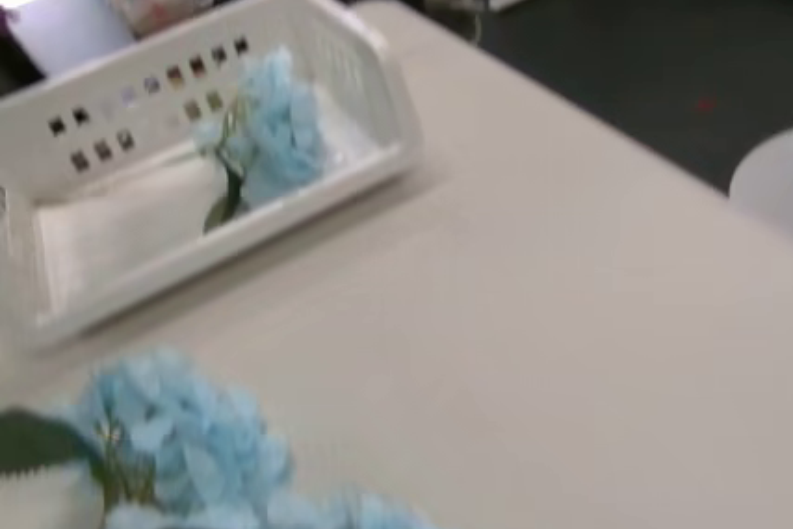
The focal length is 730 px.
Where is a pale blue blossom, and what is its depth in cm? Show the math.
Pixel: (162, 431)
Edge pixels: (109, 477), (253, 400)
Span in the image = sqrt((253 - 109)^2 + (477 - 400)^2) = 163 px
True span: about 9.9 cm
Depth = focal length * true span / span in the image = 730 * 9.9 / 163 = 44.3 cm
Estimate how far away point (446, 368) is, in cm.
48.6
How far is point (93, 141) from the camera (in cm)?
74.9
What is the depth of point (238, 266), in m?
0.616
